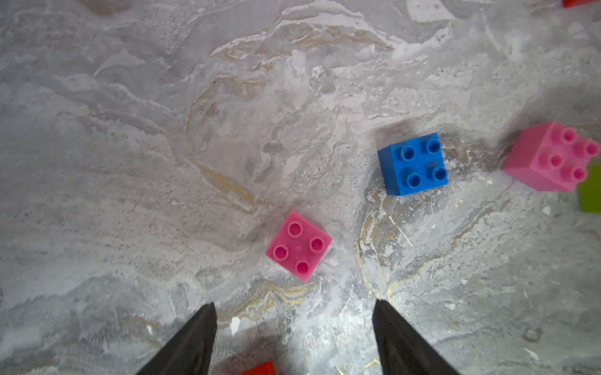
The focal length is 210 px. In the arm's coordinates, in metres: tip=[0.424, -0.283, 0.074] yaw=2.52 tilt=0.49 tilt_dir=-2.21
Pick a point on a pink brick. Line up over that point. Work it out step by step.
Pink brick: at (297, 249)
Spot straight below the gripper: (294, 278)
Gap right in the picture ≈ 0.002 m
Gap up in the picture ≈ 0.018 m
Picture right, in the arm's axes = (cos(yaw), sin(yaw)) = (cos(2.52), sin(2.52)) = (-0.813, 0.582)
Picture up, in the arm's axes = (-sin(yaw), cos(yaw)) = (-0.582, -0.813)
Move = gap right × picture right + gap up × picture up = 0.002 × (-0.813, 0.582) + 0.018 × (-0.582, -0.813) = (-0.012, -0.013) m
New position = tip + move = (0.424, -0.283) + (-0.012, -0.013) = (0.412, -0.296) m
Length of the move = √((-0.012)² + (-0.013)²) = 0.018 m
Lined up before moving (within 0.02 m)? 0.018 < 0.02, so yes
